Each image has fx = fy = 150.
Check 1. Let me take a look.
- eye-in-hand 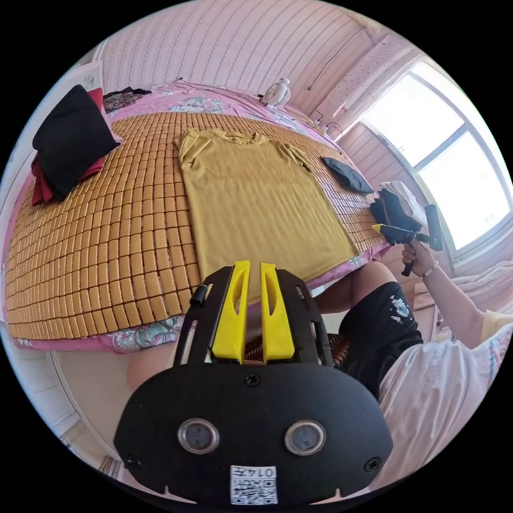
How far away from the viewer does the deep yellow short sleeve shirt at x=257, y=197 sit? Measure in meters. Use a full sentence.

Along the camera's viewing axis, the deep yellow short sleeve shirt at x=257, y=197 is 0.371 m out.

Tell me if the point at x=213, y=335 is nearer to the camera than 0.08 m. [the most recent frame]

yes

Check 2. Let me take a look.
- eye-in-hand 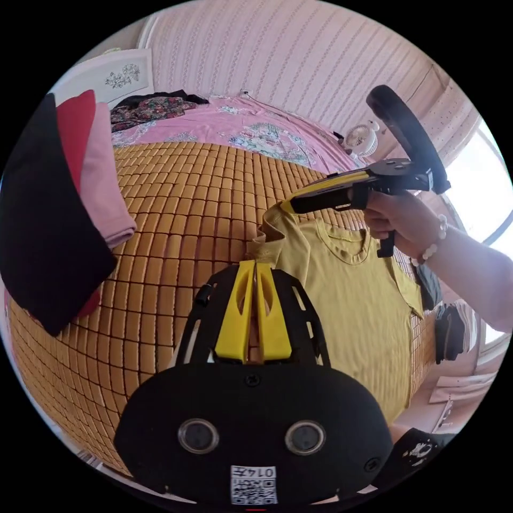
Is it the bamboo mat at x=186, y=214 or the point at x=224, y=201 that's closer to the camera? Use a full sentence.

In the comparison between the bamboo mat at x=186, y=214 and the point at x=224, y=201, the closer to the camera is the bamboo mat at x=186, y=214.

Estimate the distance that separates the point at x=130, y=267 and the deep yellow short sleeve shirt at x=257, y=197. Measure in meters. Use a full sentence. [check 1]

A straight line from the point at x=130, y=267 to the deep yellow short sleeve shirt at x=257, y=197 would be 0.327 m long.

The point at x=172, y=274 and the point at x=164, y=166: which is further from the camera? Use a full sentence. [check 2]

As for the point at x=172, y=274 and the point at x=164, y=166, the farther away is the point at x=164, y=166.

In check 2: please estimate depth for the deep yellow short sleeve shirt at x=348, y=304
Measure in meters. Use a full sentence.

Measured from the camera, the deep yellow short sleeve shirt at x=348, y=304 is 0.265 m away.

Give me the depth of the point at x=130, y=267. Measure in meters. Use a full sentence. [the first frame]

The point at x=130, y=267 lies at roughly 0.207 m from the camera.

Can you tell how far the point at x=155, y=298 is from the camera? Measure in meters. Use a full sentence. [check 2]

In camera coordinates, the point at x=155, y=298 has a depth of 0.173 m.

